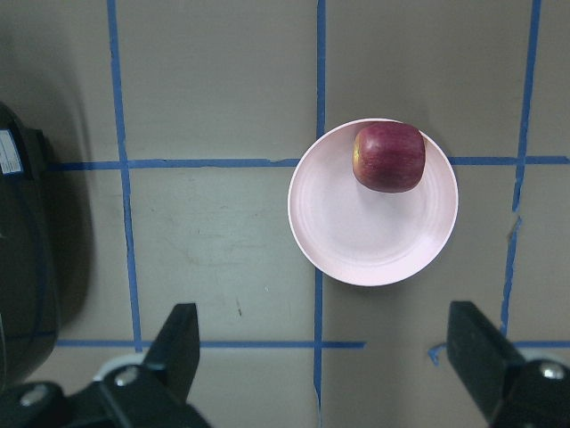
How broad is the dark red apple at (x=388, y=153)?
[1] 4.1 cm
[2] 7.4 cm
2

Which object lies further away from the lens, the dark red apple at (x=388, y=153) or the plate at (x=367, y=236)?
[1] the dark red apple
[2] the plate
2

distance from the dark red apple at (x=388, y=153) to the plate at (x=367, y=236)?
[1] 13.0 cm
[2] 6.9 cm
1

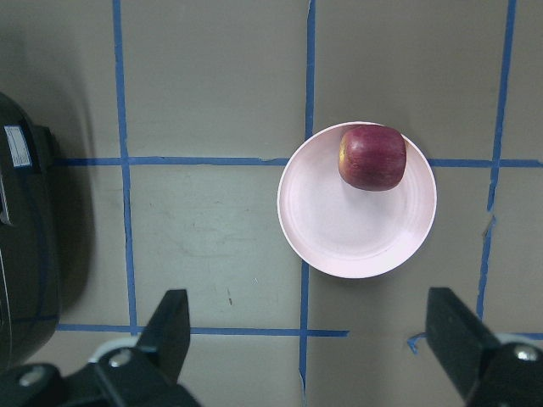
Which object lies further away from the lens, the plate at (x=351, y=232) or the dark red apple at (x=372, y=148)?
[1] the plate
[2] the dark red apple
1

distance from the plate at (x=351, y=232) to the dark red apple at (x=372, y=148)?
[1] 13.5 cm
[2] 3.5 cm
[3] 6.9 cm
1

